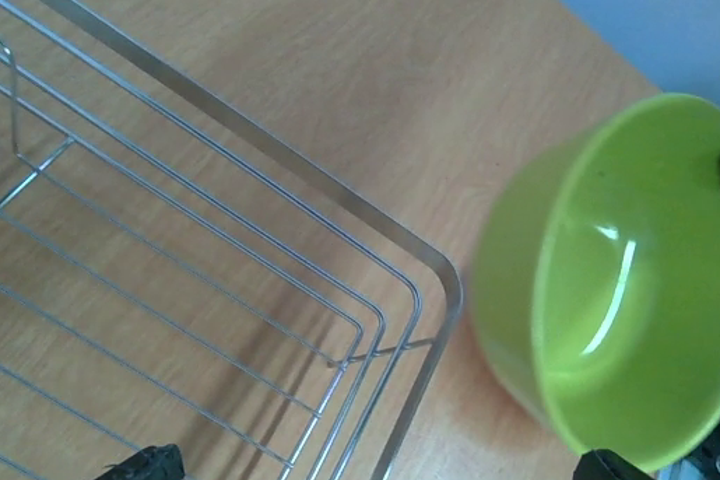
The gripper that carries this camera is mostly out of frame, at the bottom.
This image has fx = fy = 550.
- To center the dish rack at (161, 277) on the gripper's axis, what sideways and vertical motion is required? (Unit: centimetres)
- 12.6 centimetres to the left, 6.2 centimetres down
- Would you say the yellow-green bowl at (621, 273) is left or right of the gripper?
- right
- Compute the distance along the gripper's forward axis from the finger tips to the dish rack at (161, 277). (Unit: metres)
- 0.211 metres
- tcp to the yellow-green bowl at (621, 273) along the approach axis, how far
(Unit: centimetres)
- 12.2 centimetres
